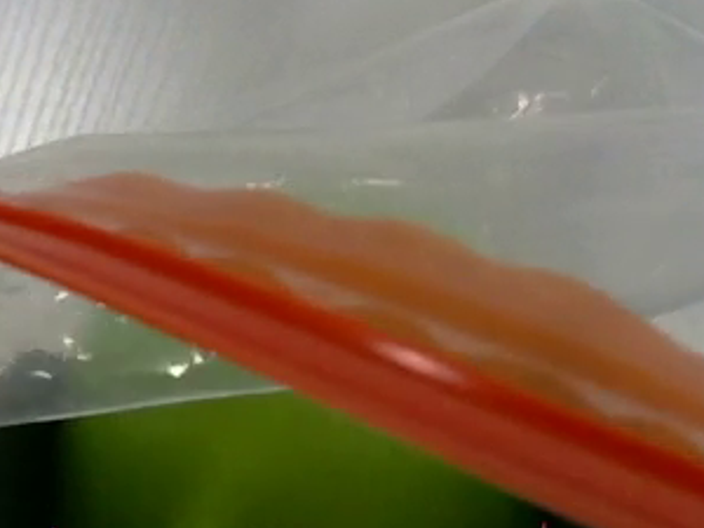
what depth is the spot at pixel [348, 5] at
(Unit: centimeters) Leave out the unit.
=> 22.9
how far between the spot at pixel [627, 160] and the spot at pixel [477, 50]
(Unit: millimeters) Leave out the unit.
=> 45
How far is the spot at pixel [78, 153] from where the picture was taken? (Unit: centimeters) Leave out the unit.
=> 23.8
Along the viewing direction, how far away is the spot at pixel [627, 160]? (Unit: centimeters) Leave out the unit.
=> 21.7
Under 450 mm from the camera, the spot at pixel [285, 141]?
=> Yes
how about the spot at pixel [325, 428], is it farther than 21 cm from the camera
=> No
